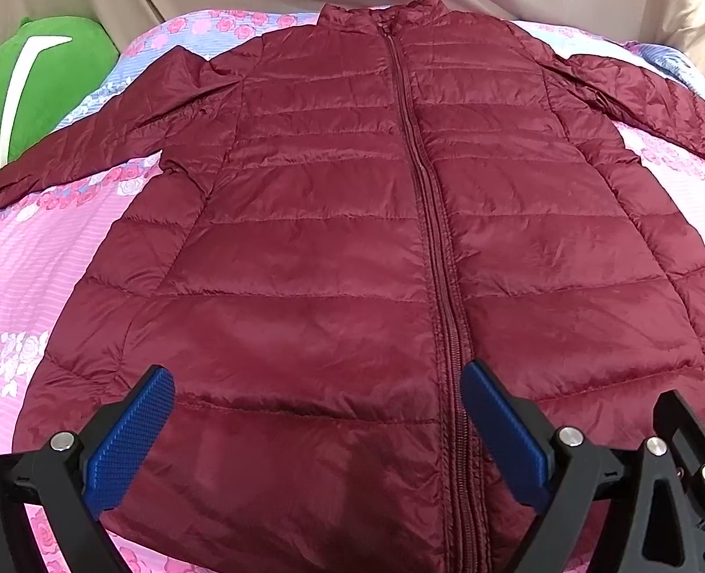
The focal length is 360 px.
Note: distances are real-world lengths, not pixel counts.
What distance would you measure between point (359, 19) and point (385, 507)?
54.4cm

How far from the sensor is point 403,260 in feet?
0.645

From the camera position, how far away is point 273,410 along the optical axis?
0.141 m

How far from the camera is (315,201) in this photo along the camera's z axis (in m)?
0.230

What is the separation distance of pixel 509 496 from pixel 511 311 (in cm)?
9.0

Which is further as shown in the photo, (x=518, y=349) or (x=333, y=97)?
(x=333, y=97)

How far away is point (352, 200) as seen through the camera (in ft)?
0.750

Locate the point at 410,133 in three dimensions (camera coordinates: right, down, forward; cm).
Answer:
(5.4, -13.3, 29.0)

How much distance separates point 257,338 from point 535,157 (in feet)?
0.833

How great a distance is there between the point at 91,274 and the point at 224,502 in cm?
18.7

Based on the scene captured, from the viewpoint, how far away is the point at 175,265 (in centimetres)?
20.8

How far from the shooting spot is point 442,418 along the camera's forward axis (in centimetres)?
13.4

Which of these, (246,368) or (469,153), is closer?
(246,368)

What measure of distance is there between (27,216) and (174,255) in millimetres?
310

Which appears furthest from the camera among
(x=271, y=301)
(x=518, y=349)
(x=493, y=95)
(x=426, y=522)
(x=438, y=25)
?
(x=438, y=25)

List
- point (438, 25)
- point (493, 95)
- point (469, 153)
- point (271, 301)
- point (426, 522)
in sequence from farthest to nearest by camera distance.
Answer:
point (438, 25) > point (493, 95) > point (469, 153) > point (271, 301) > point (426, 522)

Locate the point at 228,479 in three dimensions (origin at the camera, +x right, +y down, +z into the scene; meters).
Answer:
(-0.046, 0.076, 0.117)

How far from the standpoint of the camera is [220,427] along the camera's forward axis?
135 millimetres

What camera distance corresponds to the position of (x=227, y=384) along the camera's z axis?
150 millimetres

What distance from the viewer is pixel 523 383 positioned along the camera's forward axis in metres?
0.137

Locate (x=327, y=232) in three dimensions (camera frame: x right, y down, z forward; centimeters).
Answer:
(-1.5, -3.2, 21.0)

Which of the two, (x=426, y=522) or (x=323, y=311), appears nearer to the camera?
(x=426, y=522)

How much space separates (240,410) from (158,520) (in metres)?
0.062
